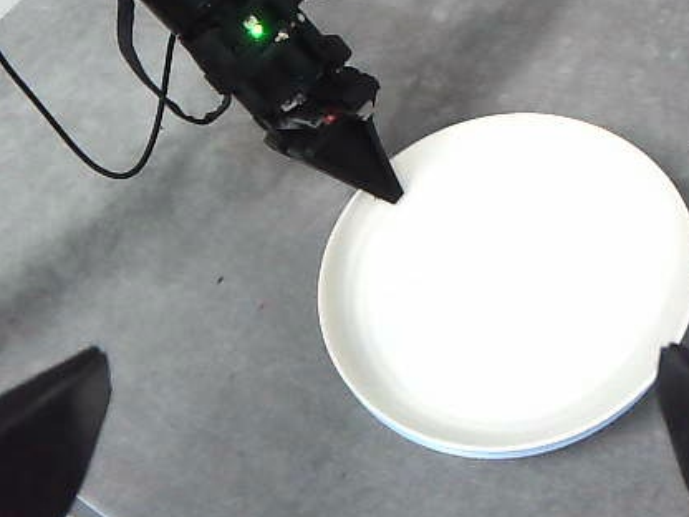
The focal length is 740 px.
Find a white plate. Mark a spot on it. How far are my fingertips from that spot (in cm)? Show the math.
Where the fingertips would meet: pixel (388, 369), depth ≈ 12.3 cm
White plate: pixel (499, 309), depth ≈ 41.6 cm
Forward = object depth - fingertip depth = 41.6 - 12.3 = 29.3 cm
Right of the fingertips ≈ 6.4 cm
Down from the fingertips ≈ 3.7 cm
Straight-line distance = √(forward² + right² + down²) = √(29.3² + 6.4² + 3.7²) = 30.2 cm
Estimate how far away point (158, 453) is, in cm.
44.3
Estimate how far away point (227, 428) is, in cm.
43.7
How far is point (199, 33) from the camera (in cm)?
38.5
